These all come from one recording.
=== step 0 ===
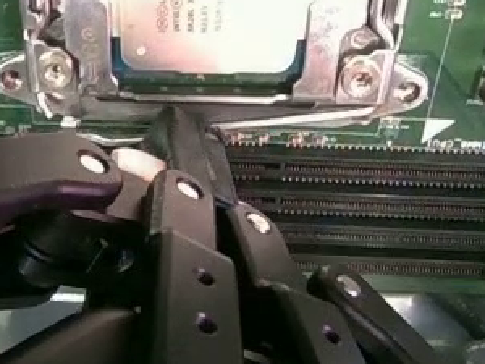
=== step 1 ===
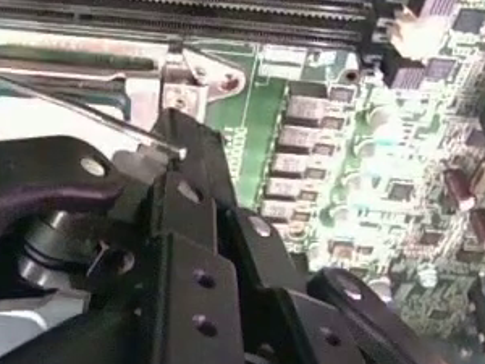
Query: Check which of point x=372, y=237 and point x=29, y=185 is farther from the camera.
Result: point x=372, y=237
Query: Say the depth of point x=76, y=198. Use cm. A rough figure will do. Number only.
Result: 11
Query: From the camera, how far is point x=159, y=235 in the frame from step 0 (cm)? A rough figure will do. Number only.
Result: 10
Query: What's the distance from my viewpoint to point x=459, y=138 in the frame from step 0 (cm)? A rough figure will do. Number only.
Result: 17
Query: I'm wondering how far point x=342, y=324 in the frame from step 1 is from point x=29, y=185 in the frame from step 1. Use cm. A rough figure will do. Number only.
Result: 5
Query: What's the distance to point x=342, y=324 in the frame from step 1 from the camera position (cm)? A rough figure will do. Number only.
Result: 10
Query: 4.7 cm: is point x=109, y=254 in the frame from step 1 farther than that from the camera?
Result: yes
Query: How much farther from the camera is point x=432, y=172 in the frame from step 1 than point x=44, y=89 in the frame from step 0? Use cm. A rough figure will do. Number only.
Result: 6
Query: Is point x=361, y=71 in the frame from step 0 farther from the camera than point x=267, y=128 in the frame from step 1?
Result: no
